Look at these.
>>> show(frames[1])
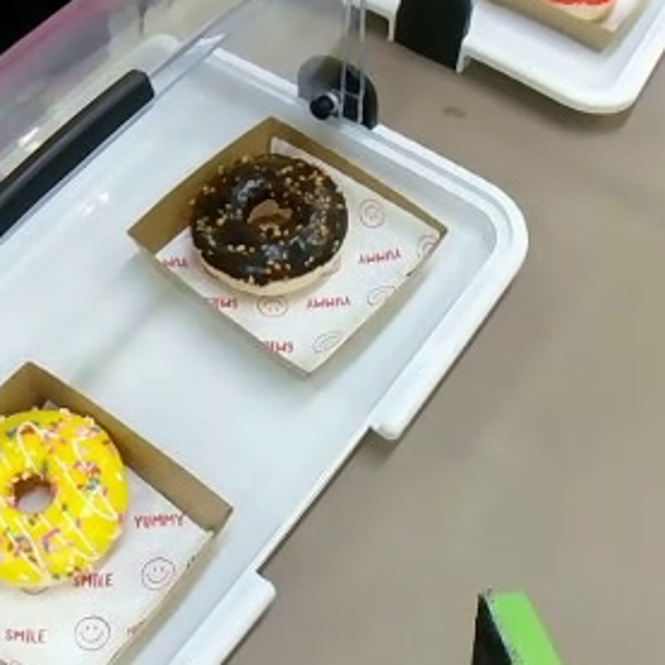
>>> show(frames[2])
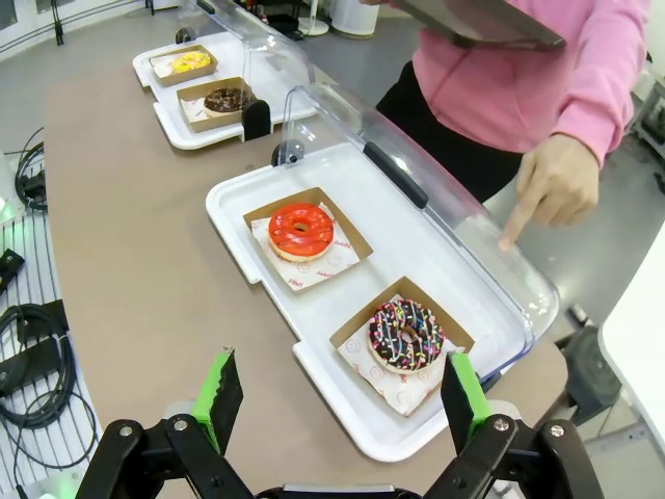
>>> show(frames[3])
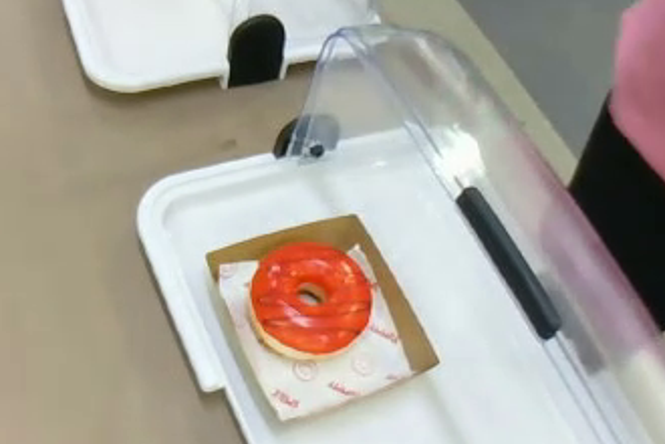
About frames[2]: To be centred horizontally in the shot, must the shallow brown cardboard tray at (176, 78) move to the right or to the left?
right
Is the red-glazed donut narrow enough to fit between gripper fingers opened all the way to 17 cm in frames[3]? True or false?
True
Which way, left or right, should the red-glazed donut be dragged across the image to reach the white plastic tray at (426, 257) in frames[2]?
right
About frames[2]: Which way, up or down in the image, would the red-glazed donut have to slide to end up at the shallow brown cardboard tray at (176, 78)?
up
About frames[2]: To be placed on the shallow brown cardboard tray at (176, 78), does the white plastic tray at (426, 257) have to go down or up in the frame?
up
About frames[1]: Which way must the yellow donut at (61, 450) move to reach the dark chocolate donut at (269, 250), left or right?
right
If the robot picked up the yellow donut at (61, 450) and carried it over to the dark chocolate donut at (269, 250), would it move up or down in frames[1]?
up
